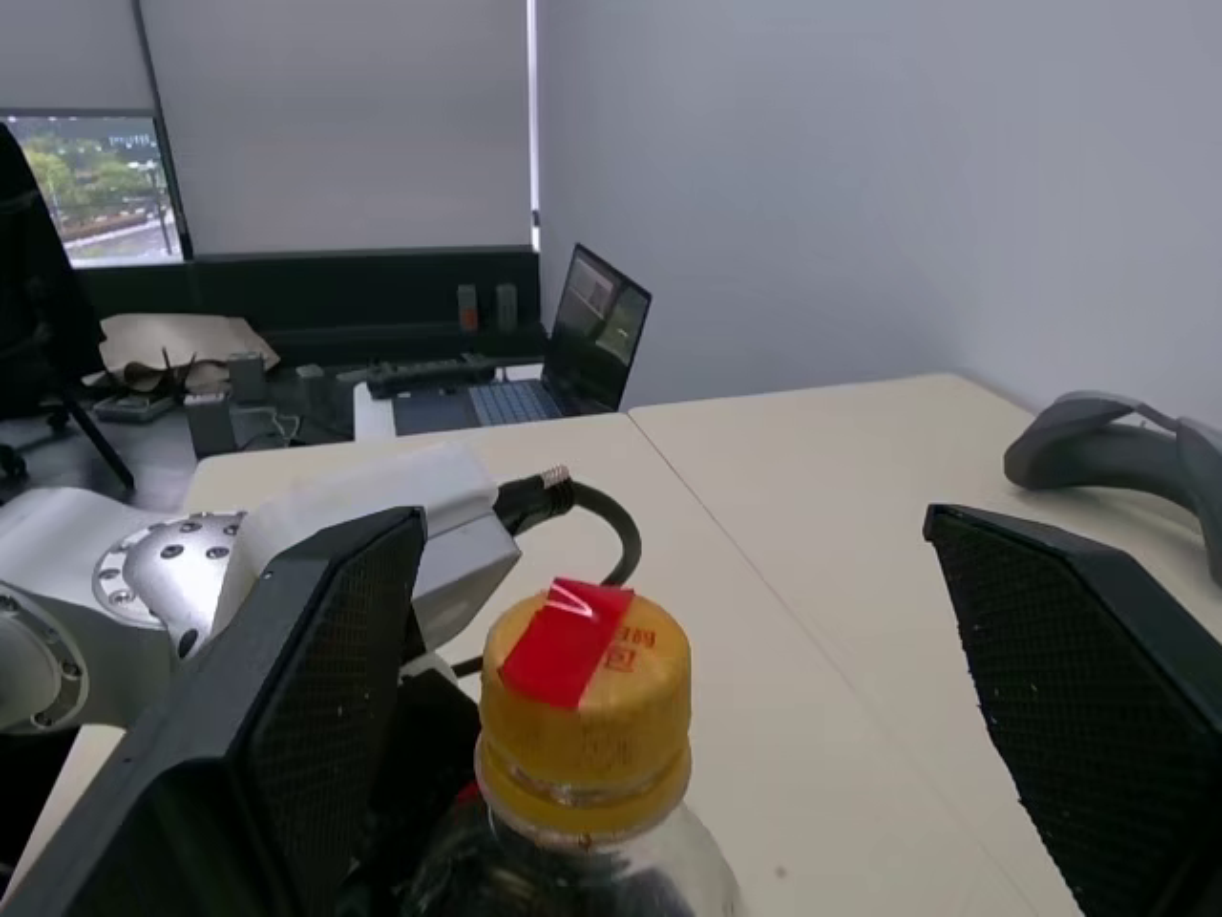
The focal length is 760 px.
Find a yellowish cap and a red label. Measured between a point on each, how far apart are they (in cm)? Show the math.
Yellowish cap: pixel (604, 765), depth ≈ 9.1 cm
Red label: pixel (558, 654), depth ≈ 9.5 cm
Gap in the image plane ≈ 1.4 cm
Depth gap = 9.5 - 9.1 = 0.4 cm
Straight-line distance = sqrt(gap in the image plane^2 + depth gap^2) = sqrt(1.4^2 + 0.4^2) = 1.5 cm
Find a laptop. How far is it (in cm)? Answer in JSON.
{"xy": [604, 306], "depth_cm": 93.2}
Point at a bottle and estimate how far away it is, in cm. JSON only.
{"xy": [579, 826], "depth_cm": 9.5}
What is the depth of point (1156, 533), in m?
0.541
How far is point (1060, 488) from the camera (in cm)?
59.2
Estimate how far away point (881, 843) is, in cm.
31.5
